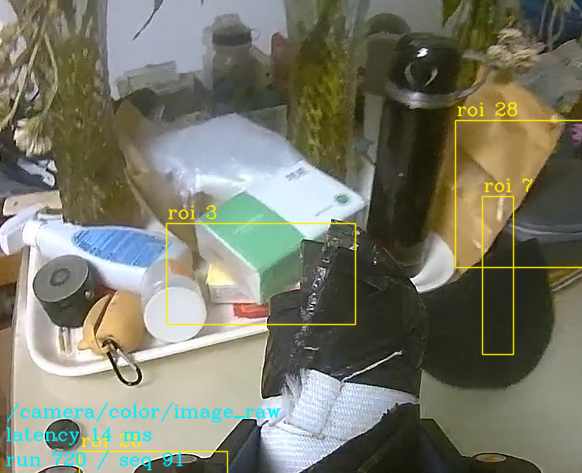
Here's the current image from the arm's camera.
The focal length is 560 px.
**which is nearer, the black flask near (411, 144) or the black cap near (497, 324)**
black cap

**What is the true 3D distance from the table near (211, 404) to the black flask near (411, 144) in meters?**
0.281

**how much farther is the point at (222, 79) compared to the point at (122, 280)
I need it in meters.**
0.410

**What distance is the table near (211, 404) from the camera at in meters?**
0.430

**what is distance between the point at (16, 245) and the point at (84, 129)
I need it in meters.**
0.149

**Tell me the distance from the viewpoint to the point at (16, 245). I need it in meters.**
0.554

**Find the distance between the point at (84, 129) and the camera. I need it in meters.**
0.528

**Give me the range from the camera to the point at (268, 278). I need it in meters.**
0.460

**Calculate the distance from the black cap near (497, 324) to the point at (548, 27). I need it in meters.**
0.912

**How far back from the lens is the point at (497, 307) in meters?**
0.408

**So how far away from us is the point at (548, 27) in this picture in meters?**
1.041

